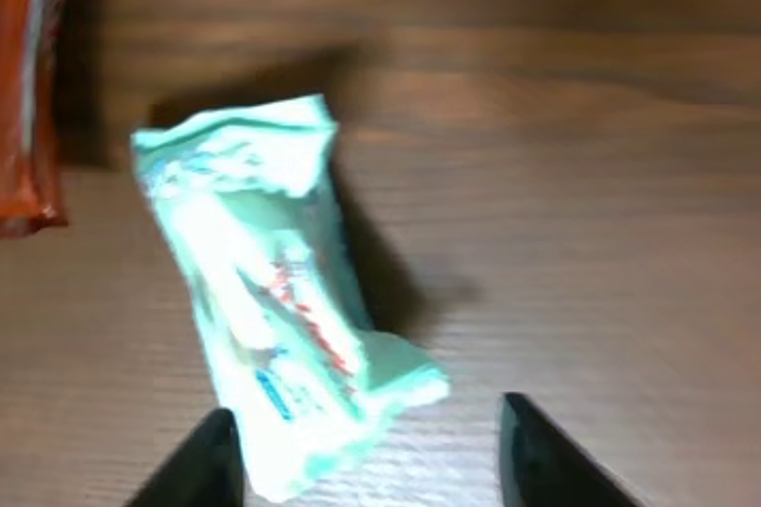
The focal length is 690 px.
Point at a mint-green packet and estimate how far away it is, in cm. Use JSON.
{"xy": [318, 378], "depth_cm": 18.4}
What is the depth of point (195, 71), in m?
0.23
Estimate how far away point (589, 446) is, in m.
0.21
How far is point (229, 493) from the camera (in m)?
0.08
